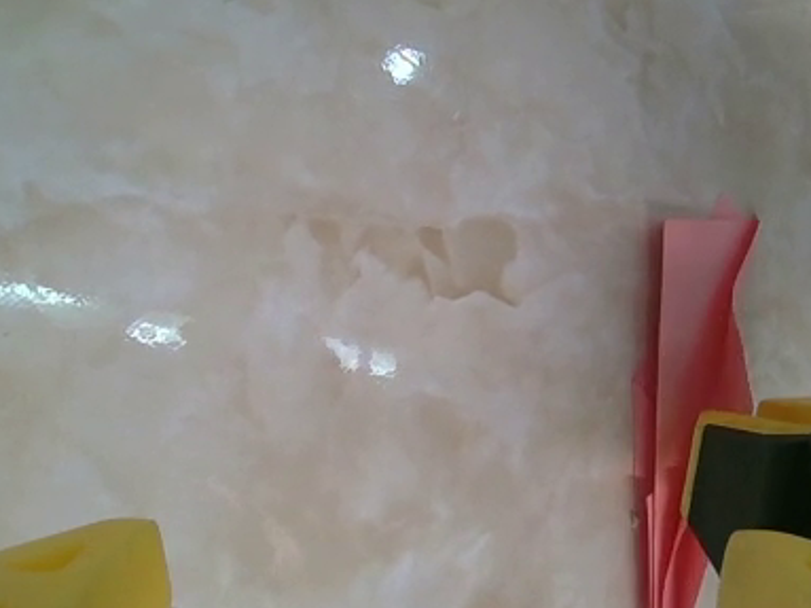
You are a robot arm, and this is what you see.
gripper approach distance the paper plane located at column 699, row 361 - 214 millimeters
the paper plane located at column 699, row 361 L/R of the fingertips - Right
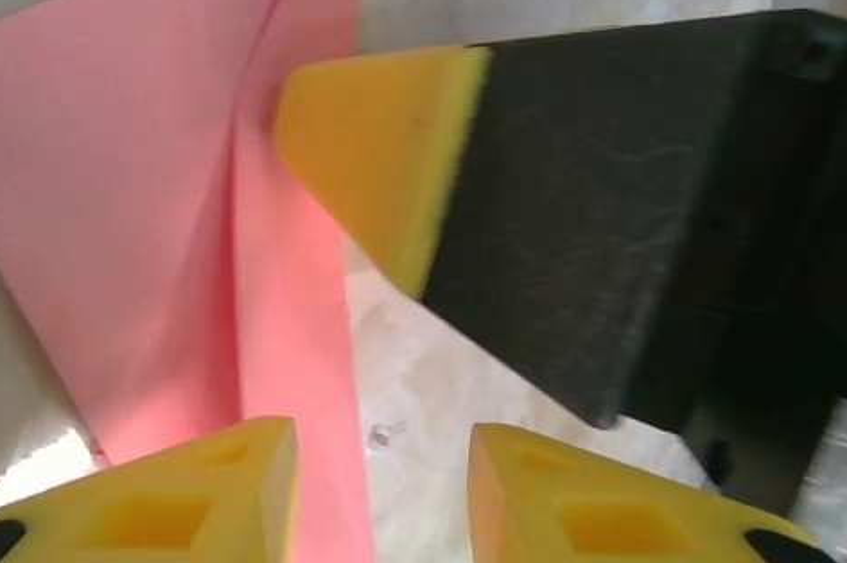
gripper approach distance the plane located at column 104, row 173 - 23 millimeters
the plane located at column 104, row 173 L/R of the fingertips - Left
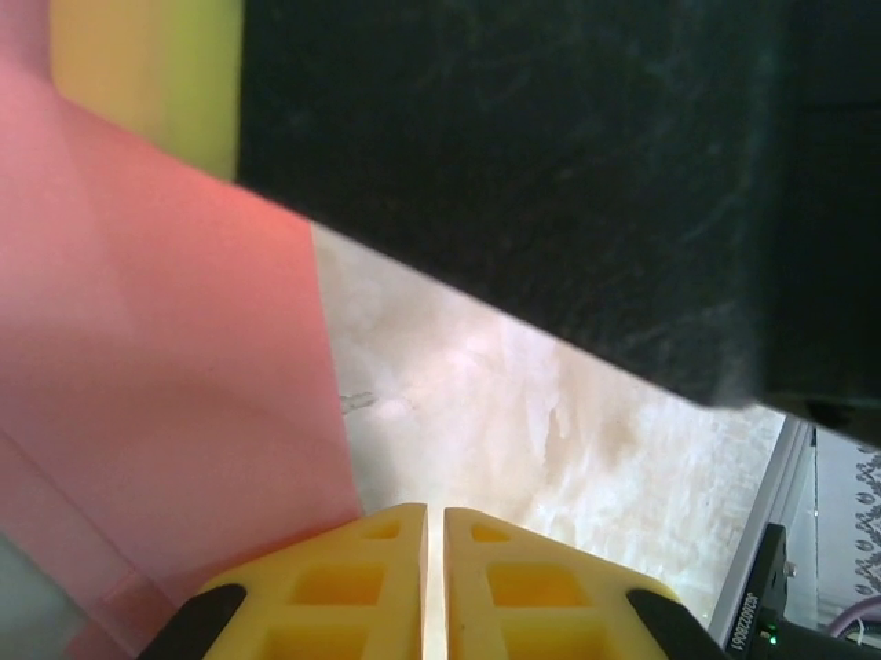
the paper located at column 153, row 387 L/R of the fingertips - Left
